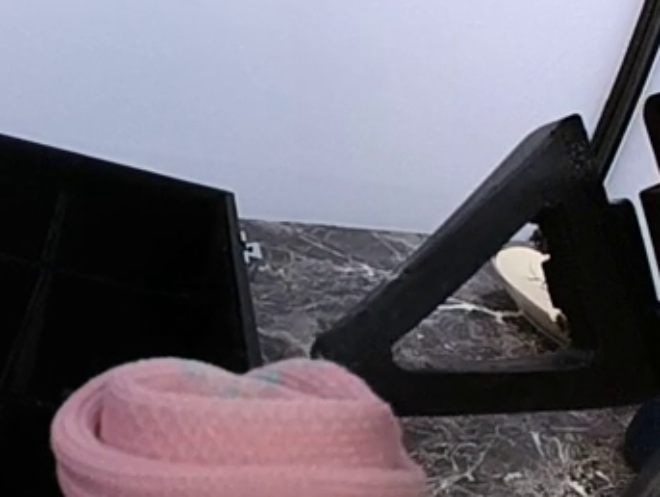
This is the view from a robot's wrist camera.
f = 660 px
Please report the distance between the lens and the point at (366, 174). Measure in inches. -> 25.1 inches.
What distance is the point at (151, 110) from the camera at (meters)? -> 0.511 meters.
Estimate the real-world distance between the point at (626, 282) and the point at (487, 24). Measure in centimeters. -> 55.0 centimeters.
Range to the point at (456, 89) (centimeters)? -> 64.3 centimeters.
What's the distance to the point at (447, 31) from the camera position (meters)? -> 0.598 meters.
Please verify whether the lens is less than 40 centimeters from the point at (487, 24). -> No.
